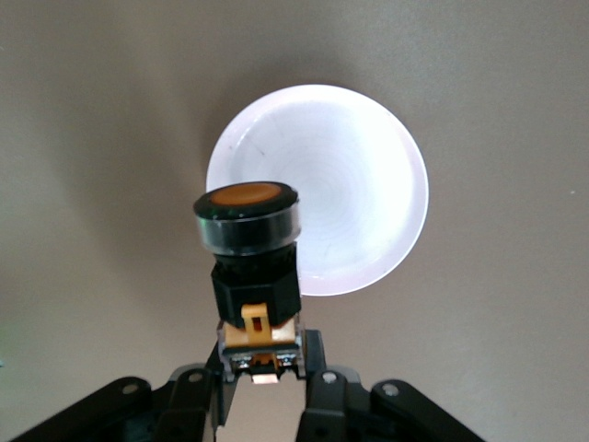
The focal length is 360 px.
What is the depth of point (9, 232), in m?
0.373
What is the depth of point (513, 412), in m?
0.377
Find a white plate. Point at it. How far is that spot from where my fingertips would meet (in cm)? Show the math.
Where the fingertips would meet: at (273, 352), depth ≈ 16.4 cm
White plate: at (324, 140), depth ≈ 29.0 cm
Ahead = object depth - fingertip depth = 29.0 - 16.4 = 12.6 cm
Right of the fingertips ≈ 3.3 cm
Down from the fingertips ≈ -12.7 cm
Straight-line distance = √(ahead² + right² + down²) = √(12.6² + 3.3² + (-12.7)²) = 18.2 cm
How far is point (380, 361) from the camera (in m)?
0.374
